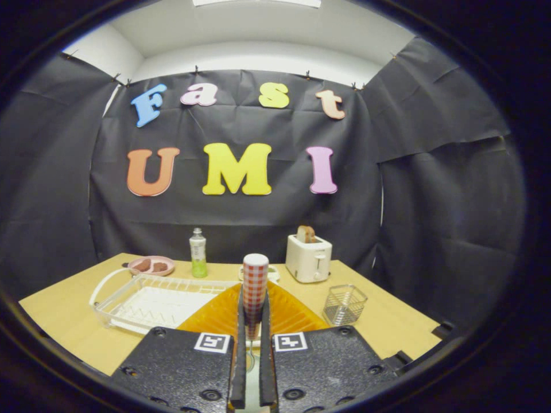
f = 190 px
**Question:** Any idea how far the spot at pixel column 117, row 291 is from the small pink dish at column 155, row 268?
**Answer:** 0.329 metres.

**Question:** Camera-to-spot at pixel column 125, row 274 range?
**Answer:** 0.480 metres.

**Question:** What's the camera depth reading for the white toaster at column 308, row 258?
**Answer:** 0.604 metres.

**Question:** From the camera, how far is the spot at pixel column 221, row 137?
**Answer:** 0.882 metres.

